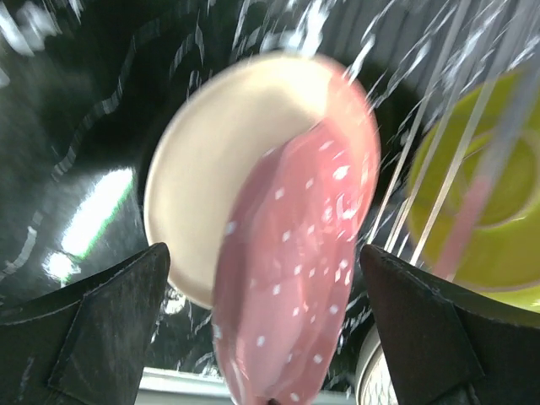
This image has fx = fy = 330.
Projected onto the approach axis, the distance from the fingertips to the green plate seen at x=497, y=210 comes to 7 cm.
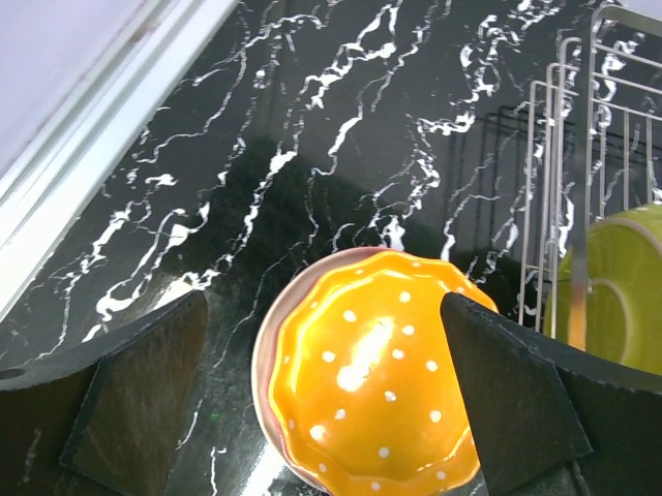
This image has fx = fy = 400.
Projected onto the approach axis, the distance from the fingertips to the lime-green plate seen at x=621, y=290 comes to 7 cm.
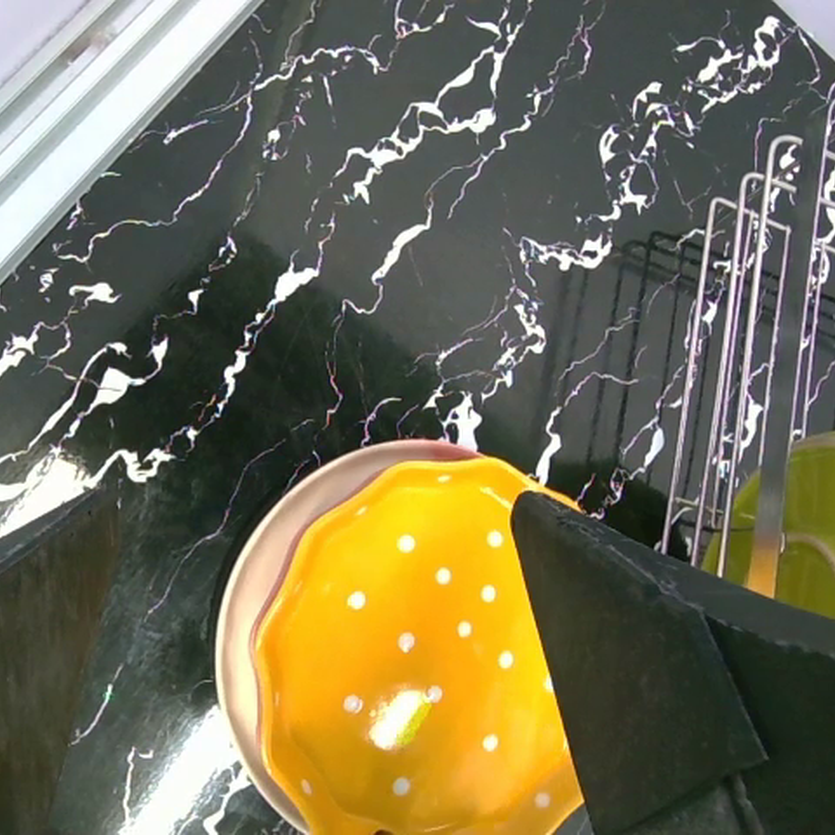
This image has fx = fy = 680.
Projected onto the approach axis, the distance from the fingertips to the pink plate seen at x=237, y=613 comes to 6 cm.
